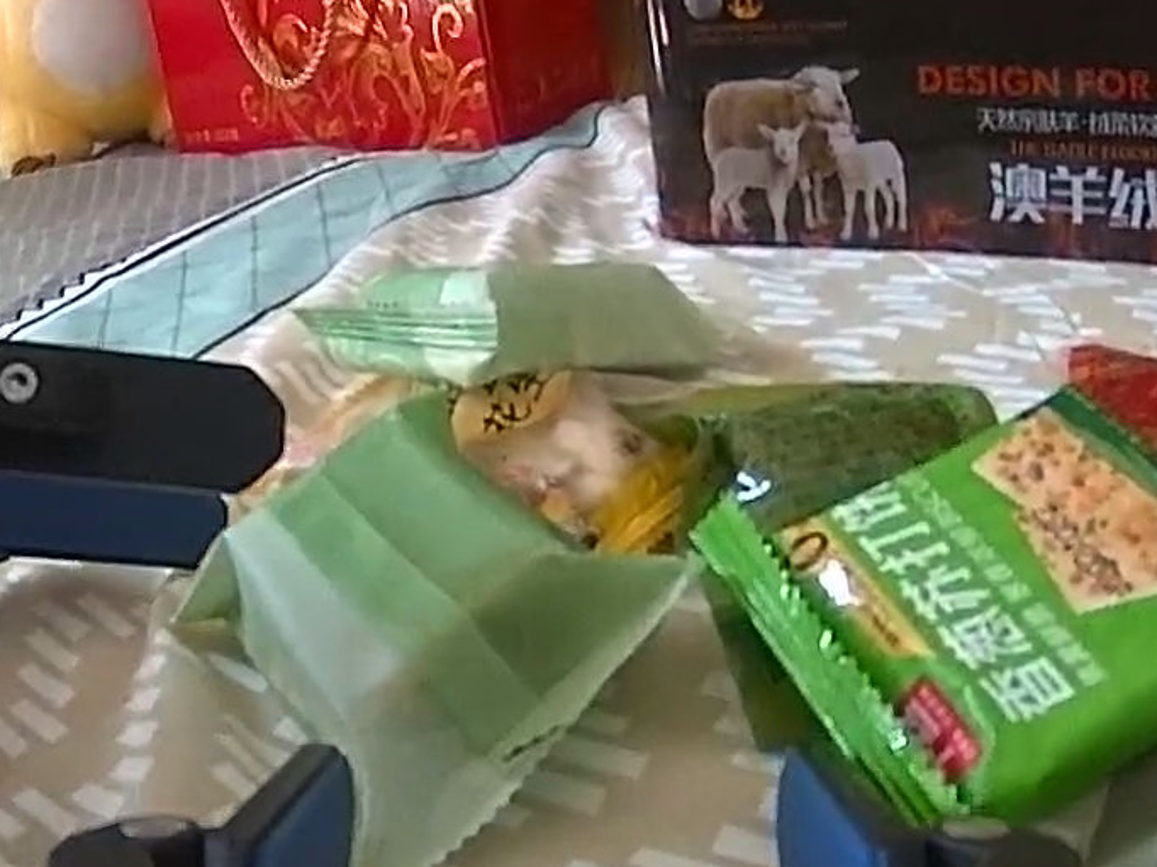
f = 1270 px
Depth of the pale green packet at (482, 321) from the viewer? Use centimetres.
approx. 25.0 centimetres

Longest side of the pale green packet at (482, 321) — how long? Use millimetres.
approx. 89 millimetres

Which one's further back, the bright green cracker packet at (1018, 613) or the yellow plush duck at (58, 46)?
the yellow plush duck

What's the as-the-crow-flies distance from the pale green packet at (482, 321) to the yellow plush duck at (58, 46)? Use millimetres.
approx. 485 millimetres

